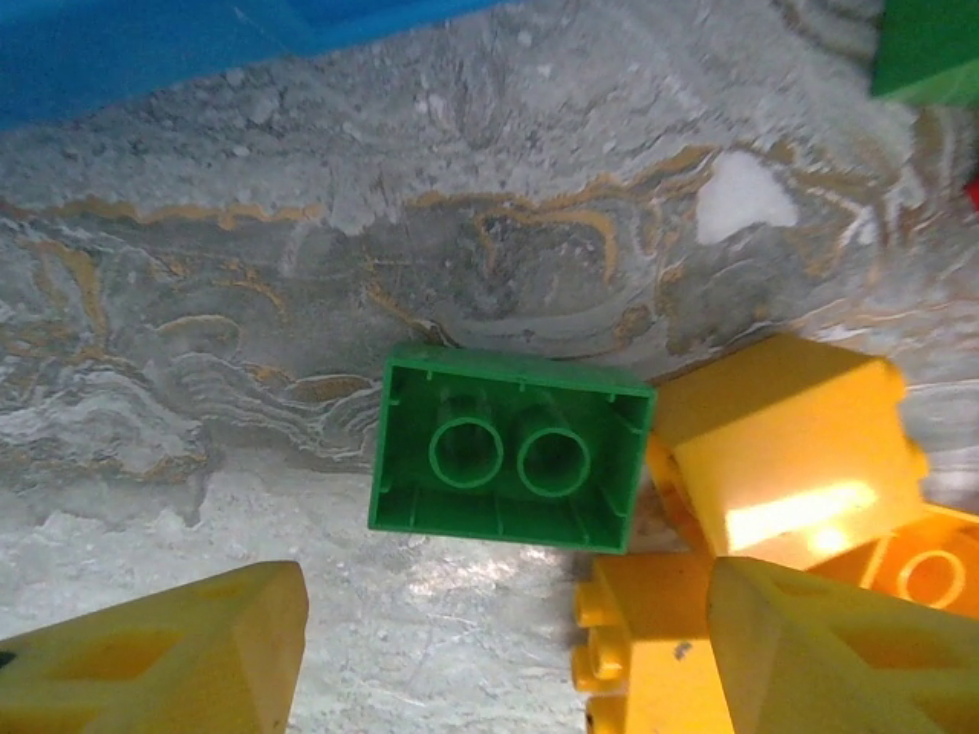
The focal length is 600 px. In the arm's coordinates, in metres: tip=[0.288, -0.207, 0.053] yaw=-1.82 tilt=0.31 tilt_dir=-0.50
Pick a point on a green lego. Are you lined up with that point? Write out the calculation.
Green lego: at (505, 447)
Spot straight below the gripper: (498, 546)
Error right in the picture ~ 0.001 m
Error up in the picture ~ 0.016 m
Picture right, in the arm's axes = (cos(yaw), sin(yaw)) = (cos(-1.82), sin(-1.82)) = (-0.247, -0.969)
Picture up, in the arm's axes = (-sin(yaw), cos(yaw)) = (0.969, -0.247)
Move = error right * picture right + error up * picture up = 0.001 * (-0.247, -0.969) + 0.016 * (0.969, -0.247) = (0.015, -0.005) m
New position = tip + move = (0.288, -0.207) + (0.015, -0.005) = (0.303, -0.212) m
Length of the move = sqrt(0.015**2 + (-0.005)**2) = 0.016 m
Lined up (within 0.02 m)? 0.016 < 0.02, so yes
